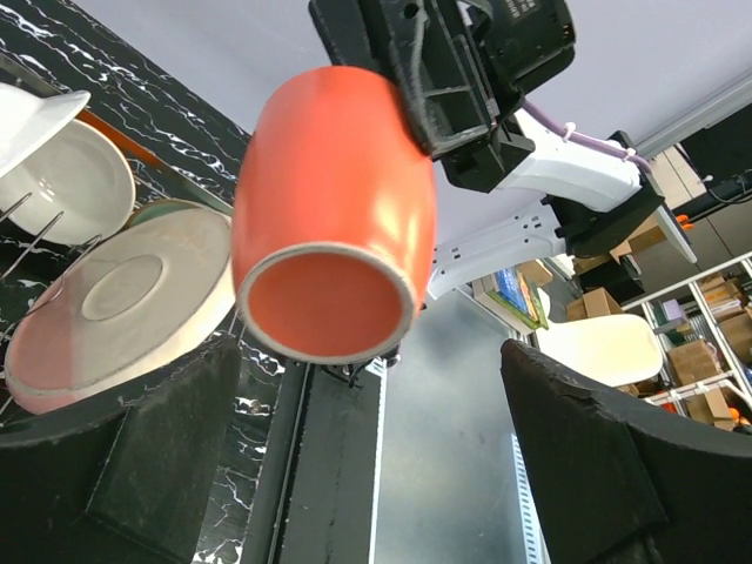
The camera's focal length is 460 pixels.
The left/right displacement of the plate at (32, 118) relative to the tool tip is 227 mm to the left.
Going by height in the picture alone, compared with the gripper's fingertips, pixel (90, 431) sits lower.
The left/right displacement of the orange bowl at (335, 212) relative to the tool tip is 11 mm to the left.
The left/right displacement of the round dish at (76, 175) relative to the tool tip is 276 mm to the left.
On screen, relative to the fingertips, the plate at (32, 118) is higher.
